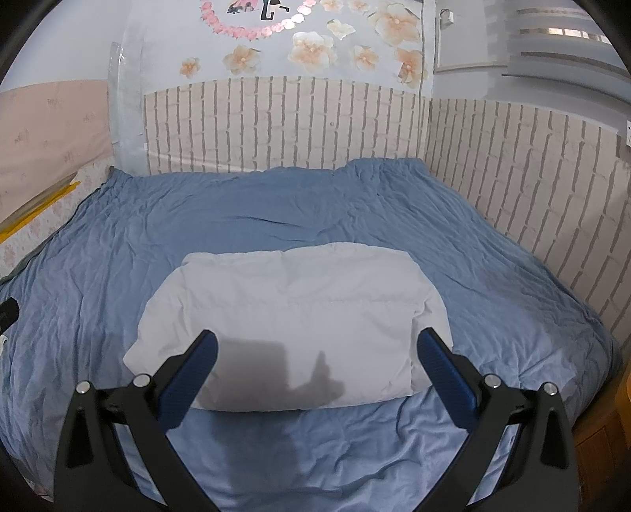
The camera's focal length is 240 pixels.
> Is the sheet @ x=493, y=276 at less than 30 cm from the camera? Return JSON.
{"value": false}
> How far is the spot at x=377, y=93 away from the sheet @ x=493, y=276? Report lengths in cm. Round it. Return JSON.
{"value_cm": 127}
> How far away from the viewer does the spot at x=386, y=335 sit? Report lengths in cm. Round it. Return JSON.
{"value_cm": 33}
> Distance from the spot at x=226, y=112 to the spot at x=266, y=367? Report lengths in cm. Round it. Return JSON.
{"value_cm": 143}
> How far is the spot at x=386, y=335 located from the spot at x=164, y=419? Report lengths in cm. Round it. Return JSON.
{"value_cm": 32}
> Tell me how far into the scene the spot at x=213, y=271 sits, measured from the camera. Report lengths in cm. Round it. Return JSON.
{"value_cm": 46}
